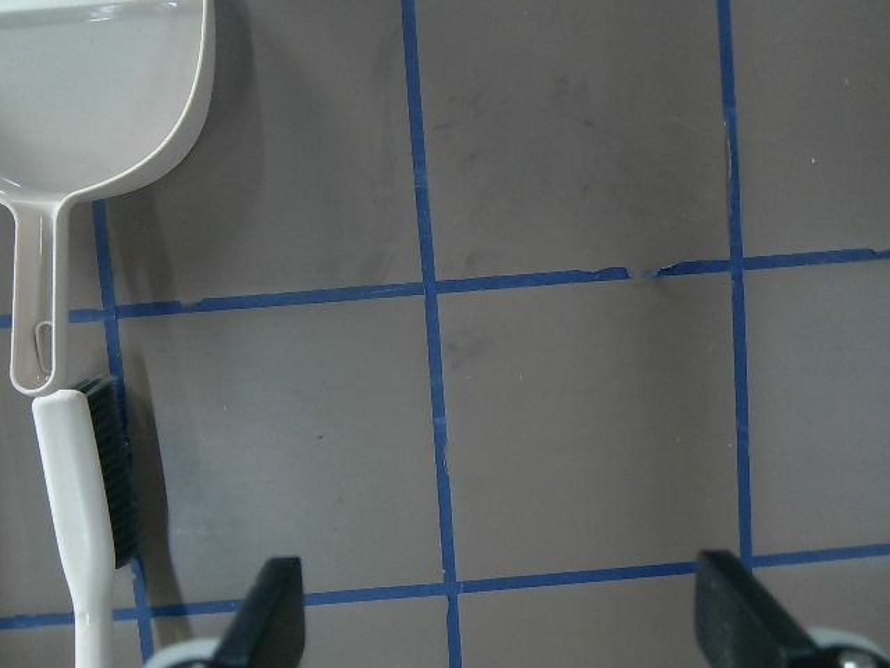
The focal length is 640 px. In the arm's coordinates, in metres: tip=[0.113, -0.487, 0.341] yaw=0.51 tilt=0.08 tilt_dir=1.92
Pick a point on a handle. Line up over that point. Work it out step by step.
Handle: pixel (42, 221)
Where the gripper would land: (459, 401)
Offset right in the picture ~ -0.283 m
Offset up in the picture ~ 0.133 m
Picture right, in the arm's axes = (cos(yaw), sin(yaw)) = (cos(0.51), sin(0.51)) = (0.873, 0.488)
Picture up, in the arm's axes = (-sin(yaw), cos(yaw)) = (-0.488, 0.873)
Move = offset right * picture right + offset up * picture up = -0.283 * (0.873, 0.488) + 0.133 * (-0.488, 0.873) = (-0.312, -0.022) m
Target = tip + move = (0.113, -0.487) + (-0.312, -0.022) = (-0.199, -0.509) m
Distance to move = sqrt((-0.312)**2 + (-0.022)**2) = 0.313 m
Lined up already (within 0.02 m)? 0.313 >= 0.02, so no
